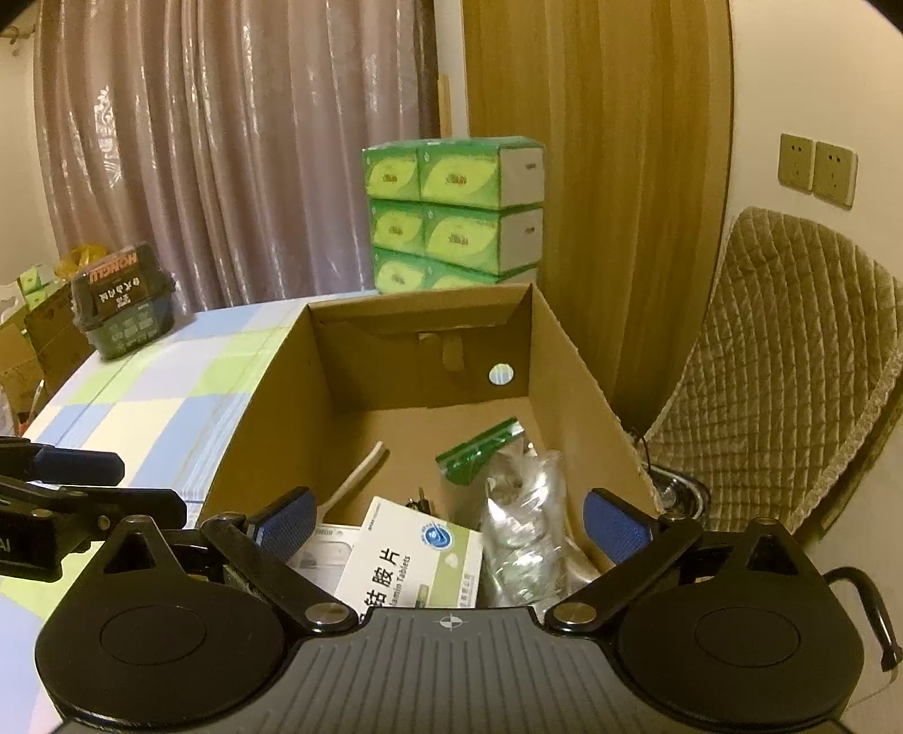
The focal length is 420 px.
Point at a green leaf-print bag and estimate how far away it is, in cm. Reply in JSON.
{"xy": [480, 452], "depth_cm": 33.3}
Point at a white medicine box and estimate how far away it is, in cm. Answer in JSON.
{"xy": [418, 559], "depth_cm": 21.5}
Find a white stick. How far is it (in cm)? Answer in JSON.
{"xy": [362, 475], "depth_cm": 35.7}
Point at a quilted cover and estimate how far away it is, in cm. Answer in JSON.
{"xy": [790, 362], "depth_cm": 46.1}
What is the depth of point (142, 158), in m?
1.13
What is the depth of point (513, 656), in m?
0.05
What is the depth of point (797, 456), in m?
0.44
